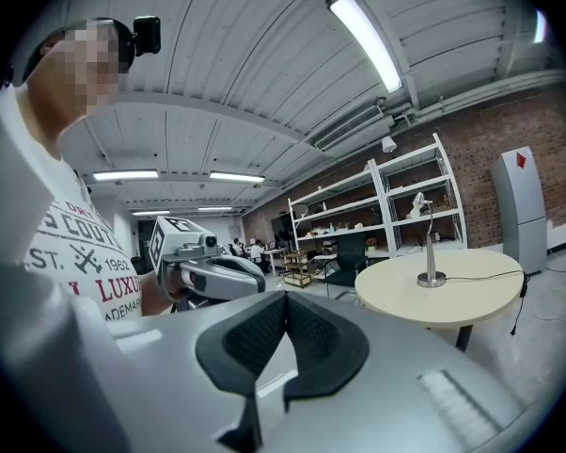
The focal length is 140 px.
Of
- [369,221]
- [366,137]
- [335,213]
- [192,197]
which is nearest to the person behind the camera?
[366,137]

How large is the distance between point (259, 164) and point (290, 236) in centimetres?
201.8

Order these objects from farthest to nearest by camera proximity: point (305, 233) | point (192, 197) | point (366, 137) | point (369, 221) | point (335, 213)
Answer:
point (192, 197) → point (305, 233) → point (335, 213) → point (369, 221) → point (366, 137)

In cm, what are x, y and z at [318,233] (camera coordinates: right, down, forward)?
(71.6, 13.5, 283.7)

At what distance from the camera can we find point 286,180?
4256mm

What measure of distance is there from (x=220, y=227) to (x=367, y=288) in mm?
5733

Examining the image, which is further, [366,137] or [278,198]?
[278,198]

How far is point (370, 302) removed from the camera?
51.1cm

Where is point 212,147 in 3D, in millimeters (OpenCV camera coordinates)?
(-1250, -1398, 2194)

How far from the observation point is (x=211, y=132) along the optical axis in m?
1.834

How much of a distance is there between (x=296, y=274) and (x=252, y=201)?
11.763 feet

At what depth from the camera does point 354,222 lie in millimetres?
2662

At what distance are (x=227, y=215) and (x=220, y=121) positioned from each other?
4.494m

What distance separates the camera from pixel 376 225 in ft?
5.938

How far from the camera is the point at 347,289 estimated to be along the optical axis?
2.256m

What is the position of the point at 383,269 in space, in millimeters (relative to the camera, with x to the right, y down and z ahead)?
(713, 312, 869)

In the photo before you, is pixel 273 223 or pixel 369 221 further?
pixel 273 223

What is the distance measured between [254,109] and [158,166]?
2.207m

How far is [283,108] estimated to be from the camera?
64.86 inches

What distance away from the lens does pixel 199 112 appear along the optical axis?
49.36 inches

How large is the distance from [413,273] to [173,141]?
3.206m

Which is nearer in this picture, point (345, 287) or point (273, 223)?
point (345, 287)

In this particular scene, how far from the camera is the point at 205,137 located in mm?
1896
